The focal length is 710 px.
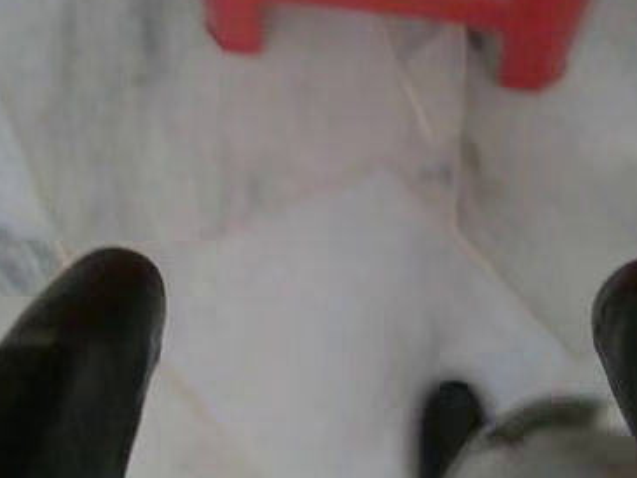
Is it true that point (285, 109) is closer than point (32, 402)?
No

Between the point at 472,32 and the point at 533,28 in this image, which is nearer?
the point at 533,28

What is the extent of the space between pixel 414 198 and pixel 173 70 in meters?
0.259

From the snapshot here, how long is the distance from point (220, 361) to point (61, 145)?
0.258 meters

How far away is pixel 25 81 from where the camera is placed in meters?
0.693

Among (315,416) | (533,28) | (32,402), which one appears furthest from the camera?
(315,416)

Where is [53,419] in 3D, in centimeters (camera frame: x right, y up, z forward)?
(-2.4, -1.7, 6.4)

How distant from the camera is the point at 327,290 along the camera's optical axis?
2.111 ft

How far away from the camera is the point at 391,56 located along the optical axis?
2.173ft

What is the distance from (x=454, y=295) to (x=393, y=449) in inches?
5.84

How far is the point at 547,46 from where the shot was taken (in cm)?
55.9

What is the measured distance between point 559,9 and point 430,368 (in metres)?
0.315

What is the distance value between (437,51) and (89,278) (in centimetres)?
61.2

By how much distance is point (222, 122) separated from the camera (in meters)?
0.669

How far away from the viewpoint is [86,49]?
691 mm

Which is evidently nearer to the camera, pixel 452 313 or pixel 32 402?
pixel 32 402

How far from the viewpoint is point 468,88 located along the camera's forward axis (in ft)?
2.145

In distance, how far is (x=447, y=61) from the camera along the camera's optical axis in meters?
0.657

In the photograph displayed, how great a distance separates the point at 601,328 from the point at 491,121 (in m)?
0.572

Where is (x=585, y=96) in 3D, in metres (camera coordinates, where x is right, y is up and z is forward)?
(0.245, 0.130, 0.646)

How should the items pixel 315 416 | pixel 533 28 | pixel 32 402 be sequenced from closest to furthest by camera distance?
1. pixel 32 402
2. pixel 533 28
3. pixel 315 416

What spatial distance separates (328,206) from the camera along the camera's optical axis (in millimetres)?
652

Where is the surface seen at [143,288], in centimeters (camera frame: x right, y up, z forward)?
(-2.4, -0.7, 9.7)
